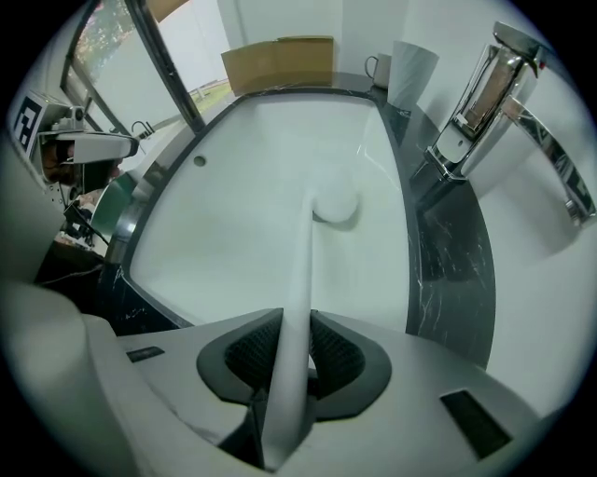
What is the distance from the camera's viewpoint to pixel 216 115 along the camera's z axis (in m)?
0.20

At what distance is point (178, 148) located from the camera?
6.86 inches

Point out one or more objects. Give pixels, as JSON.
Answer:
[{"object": "handle", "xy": [304, 271]}]

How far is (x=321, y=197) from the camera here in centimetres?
20.2

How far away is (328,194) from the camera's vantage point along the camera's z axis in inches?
7.94

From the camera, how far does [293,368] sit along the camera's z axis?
7.4 centimetres
